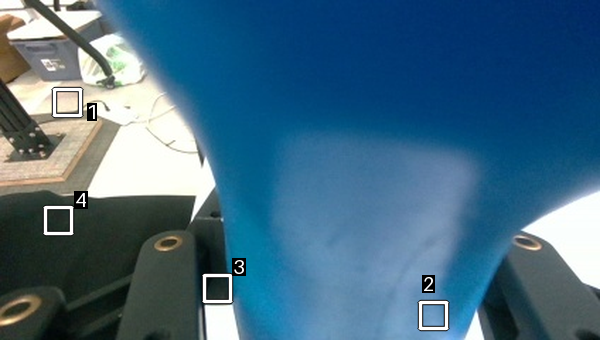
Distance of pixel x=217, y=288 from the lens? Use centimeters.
8 centimeters
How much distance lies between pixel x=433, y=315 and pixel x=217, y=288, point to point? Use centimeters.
5 centimeters
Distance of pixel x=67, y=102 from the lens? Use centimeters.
203 centimeters
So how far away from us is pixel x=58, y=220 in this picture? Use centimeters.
39 centimeters
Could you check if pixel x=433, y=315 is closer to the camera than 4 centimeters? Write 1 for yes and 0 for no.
0
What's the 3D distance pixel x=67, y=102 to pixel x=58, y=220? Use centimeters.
211 centimeters
